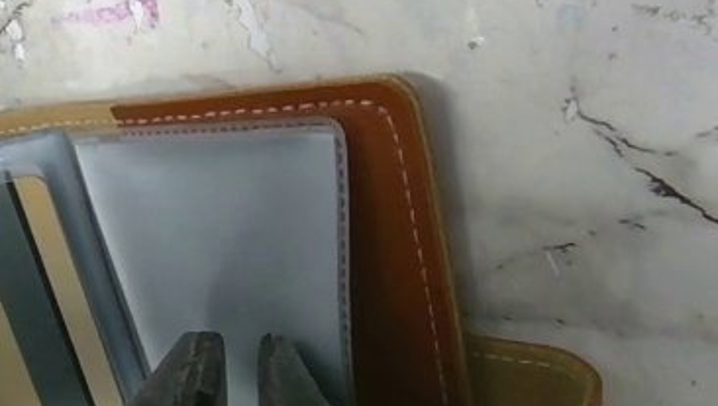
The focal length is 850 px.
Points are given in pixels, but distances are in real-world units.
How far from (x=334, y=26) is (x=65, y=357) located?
0.286 ft

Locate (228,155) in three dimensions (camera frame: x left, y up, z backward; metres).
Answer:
(0.021, 0.007, -0.132)

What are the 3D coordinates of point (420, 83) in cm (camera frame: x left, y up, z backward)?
(-0.8, 1.6, -12.0)

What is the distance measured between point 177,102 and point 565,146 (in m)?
0.064

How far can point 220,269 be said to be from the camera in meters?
0.142

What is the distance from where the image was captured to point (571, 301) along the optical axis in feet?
0.396

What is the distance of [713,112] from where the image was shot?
0.103m

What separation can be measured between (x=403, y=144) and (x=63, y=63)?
0.237 feet

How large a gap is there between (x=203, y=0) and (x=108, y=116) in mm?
31

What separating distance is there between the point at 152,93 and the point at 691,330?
0.092 meters

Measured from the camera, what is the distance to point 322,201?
12.5 centimetres

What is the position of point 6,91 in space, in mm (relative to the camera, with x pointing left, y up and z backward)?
(71, 22, -165)

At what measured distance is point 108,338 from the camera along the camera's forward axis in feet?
0.522

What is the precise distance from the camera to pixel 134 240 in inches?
5.94

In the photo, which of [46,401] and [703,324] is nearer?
[703,324]

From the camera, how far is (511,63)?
0.113 m

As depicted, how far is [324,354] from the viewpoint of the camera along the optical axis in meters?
0.135

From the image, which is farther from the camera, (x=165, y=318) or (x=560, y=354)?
(x=165, y=318)

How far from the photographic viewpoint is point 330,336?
13.3 centimetres

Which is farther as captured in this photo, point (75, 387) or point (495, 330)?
point (75, 387)

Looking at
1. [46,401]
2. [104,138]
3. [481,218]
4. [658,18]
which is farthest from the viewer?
[46,401]

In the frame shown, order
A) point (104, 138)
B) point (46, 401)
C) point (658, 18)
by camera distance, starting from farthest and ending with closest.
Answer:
1. point (46, 401)
2. point (104, 138)
3. point (658, 18)

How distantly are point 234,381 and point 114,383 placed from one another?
28mm
